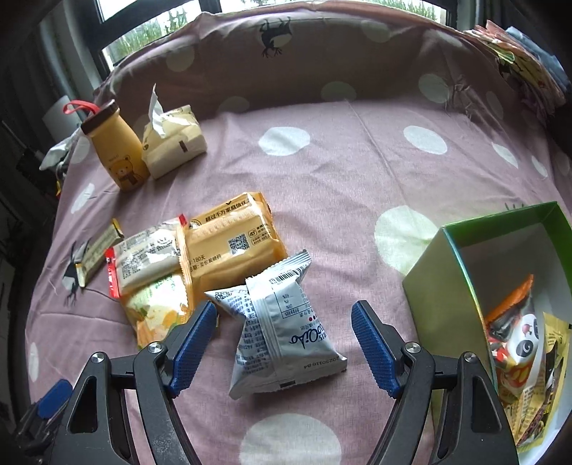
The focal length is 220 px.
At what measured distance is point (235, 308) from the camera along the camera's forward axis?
0.11m

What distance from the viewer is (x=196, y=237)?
16.3 cm

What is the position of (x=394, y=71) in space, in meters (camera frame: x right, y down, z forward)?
(0.215, -0.336, 0.288)

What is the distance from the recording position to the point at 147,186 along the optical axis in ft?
0.85

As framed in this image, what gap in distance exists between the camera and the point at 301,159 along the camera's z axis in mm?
235

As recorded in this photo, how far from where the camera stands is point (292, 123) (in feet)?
0.93

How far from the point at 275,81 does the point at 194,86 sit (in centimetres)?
16.4

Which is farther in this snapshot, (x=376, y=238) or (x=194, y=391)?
(x=376, y=238)

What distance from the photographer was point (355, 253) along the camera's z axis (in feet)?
0.55

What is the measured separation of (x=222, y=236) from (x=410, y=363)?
0.14 metres

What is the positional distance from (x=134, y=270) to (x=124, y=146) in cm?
19.3

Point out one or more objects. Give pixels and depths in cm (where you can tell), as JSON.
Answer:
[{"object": "red-edged packet", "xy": [147, 257], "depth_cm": 16.7}, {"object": "orange panda-print packet", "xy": [514, 333]}, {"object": "tissue pack", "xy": [172, 139], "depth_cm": 23.5}, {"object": "green box", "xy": [440, 279], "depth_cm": 9.6}, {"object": "yellow-green packet", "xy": [157, 308], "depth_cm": 14.3}, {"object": "yellow bear bottle", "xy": [114, 150], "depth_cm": 21.3}]

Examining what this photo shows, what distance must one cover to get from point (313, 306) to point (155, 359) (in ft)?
0.37

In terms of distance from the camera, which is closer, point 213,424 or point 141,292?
point 213,424

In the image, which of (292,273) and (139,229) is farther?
(139,229)

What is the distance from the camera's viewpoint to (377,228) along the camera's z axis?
0.580 feet

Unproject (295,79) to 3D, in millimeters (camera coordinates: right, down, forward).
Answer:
(22, -308, 327)

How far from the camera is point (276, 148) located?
0.25 metres
